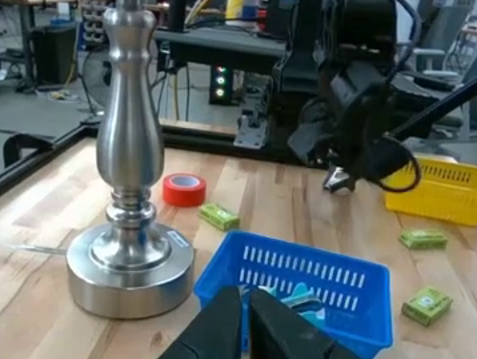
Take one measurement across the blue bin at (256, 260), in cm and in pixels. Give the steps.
Real size ≈ 15.5 cm
Edges: (211, 260), (391, 318)
Apparent size = √((391 − 211)² + (318 − 260)²) = 189 px
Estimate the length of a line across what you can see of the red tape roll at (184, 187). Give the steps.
Real size ≈ 6.0 cm
Edges: (163, 190), (205, 190)
Apparent size = 205 − 163 = 42 px
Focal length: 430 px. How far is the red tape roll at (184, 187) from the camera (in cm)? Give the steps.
Distance = focal length × real size / apparent size = 430 × 6.0 / 42 = 61.4 cm
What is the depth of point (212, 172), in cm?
72.3
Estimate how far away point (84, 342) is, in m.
0.36
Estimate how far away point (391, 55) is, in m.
0.47
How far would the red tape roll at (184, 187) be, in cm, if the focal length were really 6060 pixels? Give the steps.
Distance = focal length × real size / apparent size = 6060 × 6.0 / 42 = 865.7 cm
